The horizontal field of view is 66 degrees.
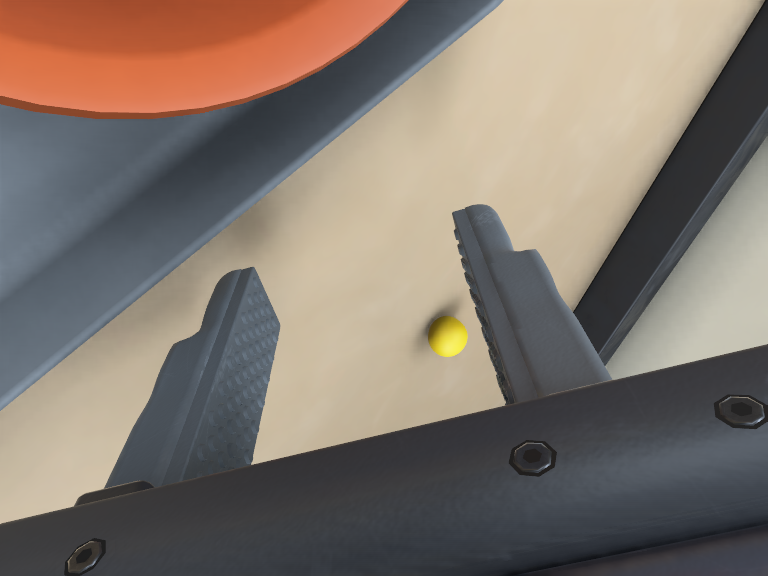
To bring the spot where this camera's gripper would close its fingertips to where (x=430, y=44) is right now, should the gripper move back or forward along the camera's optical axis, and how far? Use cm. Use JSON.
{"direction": "back", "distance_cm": 2.0}

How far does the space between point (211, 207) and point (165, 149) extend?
21 millimetres

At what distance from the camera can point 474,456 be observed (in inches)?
2.45

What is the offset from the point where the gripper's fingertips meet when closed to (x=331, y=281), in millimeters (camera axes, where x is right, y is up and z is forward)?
(-14, -2, 61)

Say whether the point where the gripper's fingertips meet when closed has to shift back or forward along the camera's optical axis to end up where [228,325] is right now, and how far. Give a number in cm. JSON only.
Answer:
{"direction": "back", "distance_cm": 2.6}

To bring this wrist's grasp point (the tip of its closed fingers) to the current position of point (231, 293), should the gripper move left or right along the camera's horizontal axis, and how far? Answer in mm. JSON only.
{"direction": "left", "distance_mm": 31}

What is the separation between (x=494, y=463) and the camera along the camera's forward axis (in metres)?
0.061

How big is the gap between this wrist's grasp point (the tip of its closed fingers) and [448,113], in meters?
0.078

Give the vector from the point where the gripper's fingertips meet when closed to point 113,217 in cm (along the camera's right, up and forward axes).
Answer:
(-5.5, 1.1, -2.4)

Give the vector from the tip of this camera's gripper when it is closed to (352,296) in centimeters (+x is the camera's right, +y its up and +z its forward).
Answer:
(-0.7, -0.8, 7.7)

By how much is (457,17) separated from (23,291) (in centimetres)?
11.5

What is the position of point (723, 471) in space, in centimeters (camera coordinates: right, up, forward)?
(3.1, -1.7, 5.3)

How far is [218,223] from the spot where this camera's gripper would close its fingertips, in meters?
0.044

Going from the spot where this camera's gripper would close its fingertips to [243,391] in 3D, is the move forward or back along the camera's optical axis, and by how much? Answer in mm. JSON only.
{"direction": "back", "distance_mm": 31}

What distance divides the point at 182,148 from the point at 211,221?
0.078 ft

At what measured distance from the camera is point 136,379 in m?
0.180

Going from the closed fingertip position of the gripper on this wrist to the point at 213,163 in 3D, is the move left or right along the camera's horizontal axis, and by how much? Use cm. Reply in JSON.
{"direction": "left", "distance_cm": 3.3}

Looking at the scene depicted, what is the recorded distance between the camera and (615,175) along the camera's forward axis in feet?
1.118

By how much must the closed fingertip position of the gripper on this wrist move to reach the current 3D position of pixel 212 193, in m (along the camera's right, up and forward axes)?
(-0.032, 0.016, -0.028)

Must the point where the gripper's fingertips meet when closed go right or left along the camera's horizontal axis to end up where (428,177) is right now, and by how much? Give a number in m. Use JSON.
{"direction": "right", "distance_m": 0.022}
